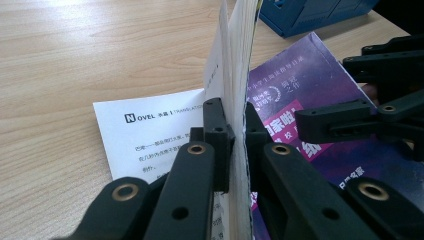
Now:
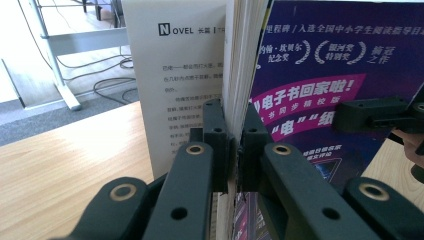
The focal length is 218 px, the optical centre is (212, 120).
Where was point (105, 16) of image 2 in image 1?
out of view
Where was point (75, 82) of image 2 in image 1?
out of view
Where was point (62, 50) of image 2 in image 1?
out of view
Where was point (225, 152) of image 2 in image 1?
on the gripper
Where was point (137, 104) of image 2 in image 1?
out of view
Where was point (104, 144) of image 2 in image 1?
out of view
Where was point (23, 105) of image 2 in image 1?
out of view
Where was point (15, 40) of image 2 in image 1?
out of view
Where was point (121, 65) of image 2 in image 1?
out of view
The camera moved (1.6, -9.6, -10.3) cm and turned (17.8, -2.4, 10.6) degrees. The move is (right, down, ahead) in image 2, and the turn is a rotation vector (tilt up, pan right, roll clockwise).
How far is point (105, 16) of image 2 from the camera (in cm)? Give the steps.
In image 1: out of view, so can't triangulate
Estimated depth ~ 285.5 cm
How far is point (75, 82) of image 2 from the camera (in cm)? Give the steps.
In image 1: out of view, so can't triangulate
Estimated depth ~ 170.1 cm
